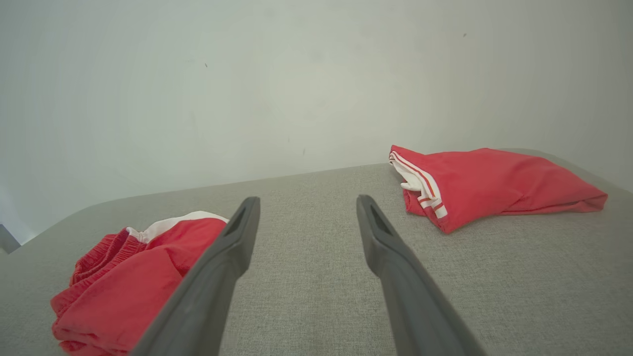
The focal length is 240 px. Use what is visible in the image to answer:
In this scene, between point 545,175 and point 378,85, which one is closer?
point 545,175

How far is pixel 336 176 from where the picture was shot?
0.448 m

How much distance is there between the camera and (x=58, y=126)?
67.5 centimetres

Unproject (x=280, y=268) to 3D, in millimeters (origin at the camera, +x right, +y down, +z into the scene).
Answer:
(-40, 77, 258)

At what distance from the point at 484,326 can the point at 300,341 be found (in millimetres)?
141

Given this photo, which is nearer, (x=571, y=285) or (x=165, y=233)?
(x=571, y=285)

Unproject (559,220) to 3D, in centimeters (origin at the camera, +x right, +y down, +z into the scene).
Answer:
(26.0, 2.6, 25.2)

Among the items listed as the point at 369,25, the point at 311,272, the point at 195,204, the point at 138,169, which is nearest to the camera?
the point at 311,272

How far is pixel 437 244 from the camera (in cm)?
25.2

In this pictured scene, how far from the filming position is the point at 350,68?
21.63 inches

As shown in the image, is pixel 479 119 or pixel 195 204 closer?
pixel 195 204

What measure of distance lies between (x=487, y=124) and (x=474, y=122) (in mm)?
31

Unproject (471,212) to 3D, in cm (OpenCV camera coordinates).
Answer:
(16.4, 1.8, 25.7)

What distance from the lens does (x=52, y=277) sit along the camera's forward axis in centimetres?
30.6

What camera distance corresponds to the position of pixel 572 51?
48.6cm

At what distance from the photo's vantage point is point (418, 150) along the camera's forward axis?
0.615 meters

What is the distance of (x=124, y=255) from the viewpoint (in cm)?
26.5

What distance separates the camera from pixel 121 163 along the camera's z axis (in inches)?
27.93

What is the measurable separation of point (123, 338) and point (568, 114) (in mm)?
875

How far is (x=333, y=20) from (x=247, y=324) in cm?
58.0

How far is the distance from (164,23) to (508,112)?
2.694 ft

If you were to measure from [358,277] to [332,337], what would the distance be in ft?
0.203

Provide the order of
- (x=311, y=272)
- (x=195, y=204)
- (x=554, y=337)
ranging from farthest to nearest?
(x=195, y=204)
(x=311, y=272)
(x=554, y=337)
